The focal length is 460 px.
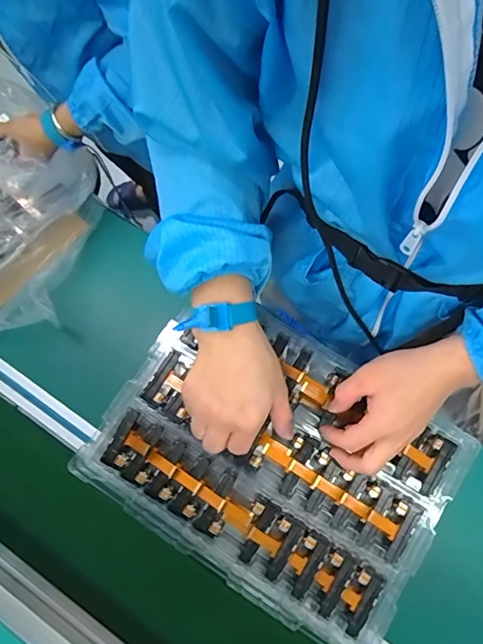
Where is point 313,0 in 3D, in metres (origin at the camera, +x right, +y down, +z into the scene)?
(0.037, -0.163, 0.237)

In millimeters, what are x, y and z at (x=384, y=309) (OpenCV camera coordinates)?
(158, -14, 500)

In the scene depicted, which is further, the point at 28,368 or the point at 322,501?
the point at 28,368

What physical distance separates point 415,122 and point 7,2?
1.774ft

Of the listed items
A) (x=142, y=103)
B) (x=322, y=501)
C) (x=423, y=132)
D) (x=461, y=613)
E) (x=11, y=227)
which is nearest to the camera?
(x=423, y=132)

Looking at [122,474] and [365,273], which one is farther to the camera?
[122,474]

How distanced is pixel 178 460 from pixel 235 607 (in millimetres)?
511

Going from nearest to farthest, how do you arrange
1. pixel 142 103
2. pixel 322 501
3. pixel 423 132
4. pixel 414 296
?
1. pixel 423 132
2. pixel 142 103
3. pixel 414 296
4. pixel 322 501

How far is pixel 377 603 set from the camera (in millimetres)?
472

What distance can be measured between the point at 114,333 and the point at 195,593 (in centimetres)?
53.9

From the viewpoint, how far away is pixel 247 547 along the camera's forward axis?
0.491 m

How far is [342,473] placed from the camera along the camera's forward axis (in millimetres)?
512

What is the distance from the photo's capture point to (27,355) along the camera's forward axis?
2.717 ft

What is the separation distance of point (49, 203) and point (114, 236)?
0.154 m

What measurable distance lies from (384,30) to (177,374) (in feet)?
1.380

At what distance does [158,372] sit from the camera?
555 mm

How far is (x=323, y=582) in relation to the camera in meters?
0.495

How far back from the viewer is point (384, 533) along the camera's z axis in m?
0.494

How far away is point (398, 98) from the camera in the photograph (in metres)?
0.243

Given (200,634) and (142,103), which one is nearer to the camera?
(142,103)

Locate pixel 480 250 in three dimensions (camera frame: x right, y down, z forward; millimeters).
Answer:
(173, -52, 326)

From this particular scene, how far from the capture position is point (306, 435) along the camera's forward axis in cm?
53.7

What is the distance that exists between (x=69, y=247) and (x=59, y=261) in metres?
0.029
